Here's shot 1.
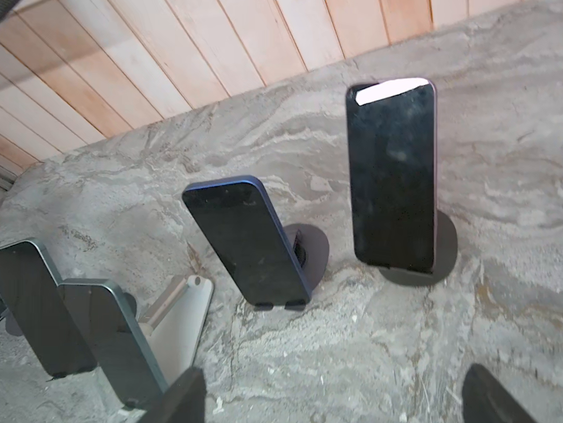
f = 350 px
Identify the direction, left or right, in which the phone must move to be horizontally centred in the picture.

left

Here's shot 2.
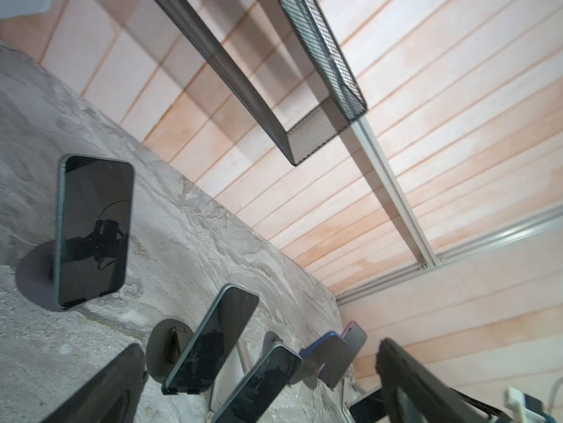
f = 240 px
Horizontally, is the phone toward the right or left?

left

